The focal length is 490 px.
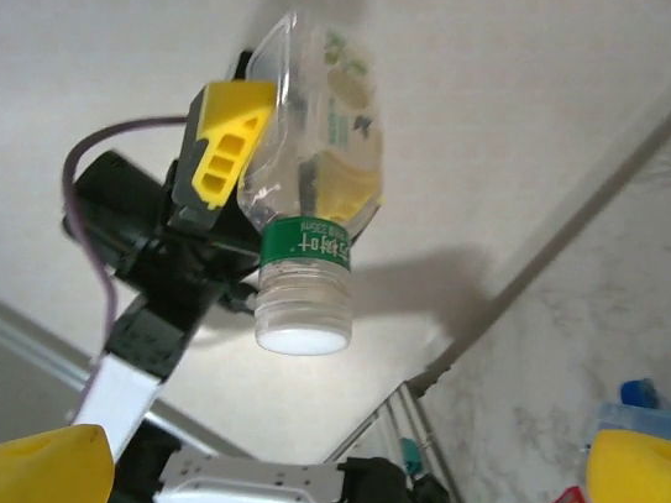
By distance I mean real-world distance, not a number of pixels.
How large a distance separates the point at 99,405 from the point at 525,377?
1.588ft

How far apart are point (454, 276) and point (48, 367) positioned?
652 mm

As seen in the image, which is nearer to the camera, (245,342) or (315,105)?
(315,105)

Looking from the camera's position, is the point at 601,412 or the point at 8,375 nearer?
the point at 601,412

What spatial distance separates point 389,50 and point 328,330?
0.58m

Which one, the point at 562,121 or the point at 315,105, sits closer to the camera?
the point at 315,105

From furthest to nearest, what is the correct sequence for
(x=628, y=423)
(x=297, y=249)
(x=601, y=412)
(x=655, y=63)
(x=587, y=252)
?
1. (x=655, y=63)
2. (x=587, y=252)
3. (x=601, y=412)
4. (x=628, y=423)
5. (x=297, y=249)

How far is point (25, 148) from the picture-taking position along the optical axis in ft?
2.15

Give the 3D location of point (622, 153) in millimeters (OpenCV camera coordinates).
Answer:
(451, -154, 754)

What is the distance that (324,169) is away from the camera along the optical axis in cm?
20.6

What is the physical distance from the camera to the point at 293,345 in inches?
7.74

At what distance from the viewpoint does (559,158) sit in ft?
2.44

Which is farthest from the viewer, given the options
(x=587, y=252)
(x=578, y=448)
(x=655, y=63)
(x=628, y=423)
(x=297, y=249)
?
(x=655, y=63)

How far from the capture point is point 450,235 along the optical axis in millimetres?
759

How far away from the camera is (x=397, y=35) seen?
0.67 metres

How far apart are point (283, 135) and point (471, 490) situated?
0.52 m

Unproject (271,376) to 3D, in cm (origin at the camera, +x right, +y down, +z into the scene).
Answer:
(-10.5, 20.5, 79.5)

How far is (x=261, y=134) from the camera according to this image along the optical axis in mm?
220

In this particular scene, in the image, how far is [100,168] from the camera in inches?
12.33

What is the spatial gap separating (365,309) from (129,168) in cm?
51.3

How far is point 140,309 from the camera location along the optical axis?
35.0 cm

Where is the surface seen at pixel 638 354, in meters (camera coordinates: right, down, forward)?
(0.318, 0.107, 0.496)

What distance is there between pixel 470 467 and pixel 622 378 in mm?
208
